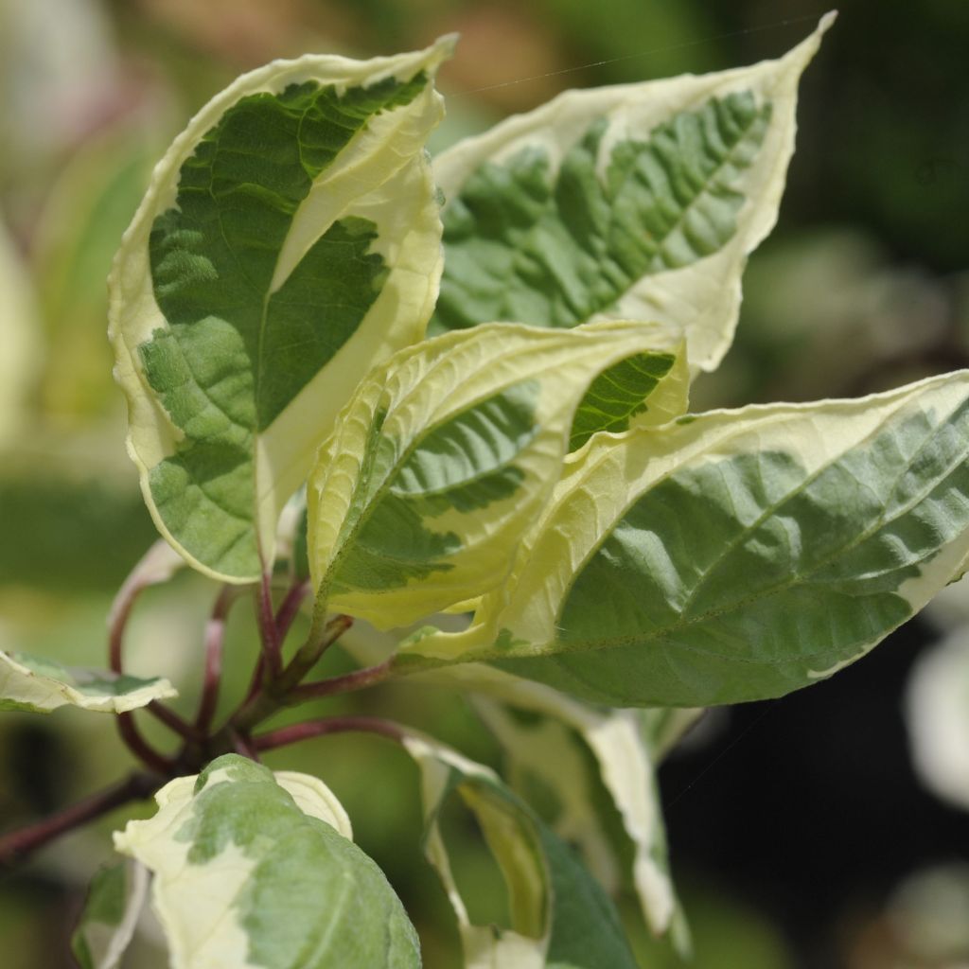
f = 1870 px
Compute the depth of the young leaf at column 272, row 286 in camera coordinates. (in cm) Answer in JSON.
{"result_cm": 17.9}
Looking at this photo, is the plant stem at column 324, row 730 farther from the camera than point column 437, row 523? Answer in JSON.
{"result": true}
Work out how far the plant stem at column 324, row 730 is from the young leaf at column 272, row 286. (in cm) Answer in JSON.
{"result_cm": 5.3}
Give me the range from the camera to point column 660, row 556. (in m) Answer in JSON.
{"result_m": 0.169}
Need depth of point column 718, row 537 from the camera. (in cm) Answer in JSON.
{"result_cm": 16.7}
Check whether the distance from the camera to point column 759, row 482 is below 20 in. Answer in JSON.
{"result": true}
